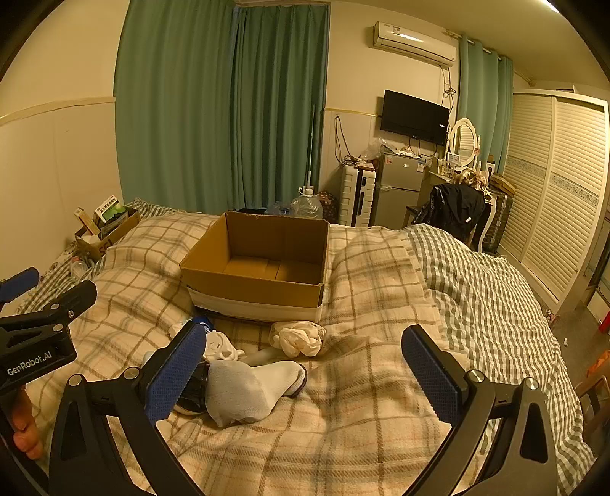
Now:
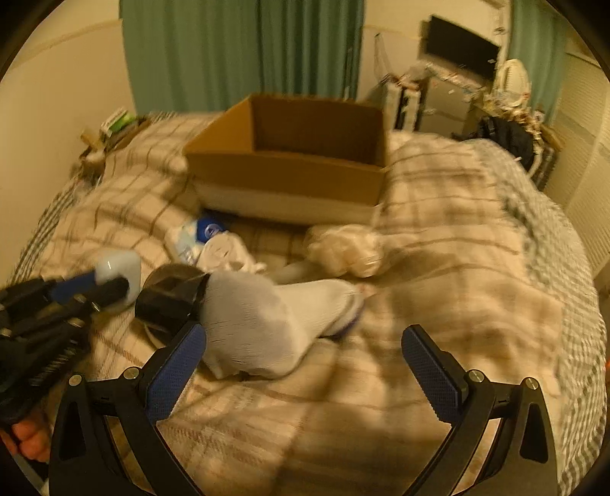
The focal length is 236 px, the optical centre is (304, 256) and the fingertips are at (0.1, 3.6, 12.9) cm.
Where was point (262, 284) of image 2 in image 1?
[244, 367]
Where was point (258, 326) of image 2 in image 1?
[244, 393]
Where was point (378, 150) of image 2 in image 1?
[323, 258]
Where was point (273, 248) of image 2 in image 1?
[248, 339]
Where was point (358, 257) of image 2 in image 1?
[305, 344]
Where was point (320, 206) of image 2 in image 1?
[279, 310]
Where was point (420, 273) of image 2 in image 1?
[346, 351]
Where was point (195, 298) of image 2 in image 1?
[202, 377]
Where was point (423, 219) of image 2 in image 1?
[359, 308]
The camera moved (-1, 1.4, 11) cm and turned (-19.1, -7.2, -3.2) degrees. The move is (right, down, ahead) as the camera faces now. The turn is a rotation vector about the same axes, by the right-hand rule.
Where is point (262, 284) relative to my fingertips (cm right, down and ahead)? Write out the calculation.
Same point in image 1: (244, 367)
Lens distortion: too large to triangulate
Estimated depth ≈ 14.6 cm
Right of the camera = (x - centre x) · depth / focal length = (262 - 304) · 14.6 / 236 = -2.6 cm
Down from the camera = (y - centre y) · depth / focal length = (284 - 256) · 14.6 / 236 = 1.7 cm
Offset = (right, down, depth) - fingertips = (-2.6, 1.7, 14.6) - (0.1, 3.6, 12.9) = (-2.7, -1.9, 1.7) cm
Would closing now pinch that exact spot? no
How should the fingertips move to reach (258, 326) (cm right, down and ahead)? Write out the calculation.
Same point in image 1: (244, 393)
Lens distortion: too large to triangulate
Estimated depth ≈ 13.2 cm
Right of the camera ≈ -2.7 cm
Down from the camera ≈ 4.1 cm
Offset = (right, down, depth) - fingertips = (-2.7, 4.1, 13.2) - (0.1, 3.6, 12.9) = (-2.8, 0.5, 0.3) cm
Would closing now pinch that exact spot? maybe
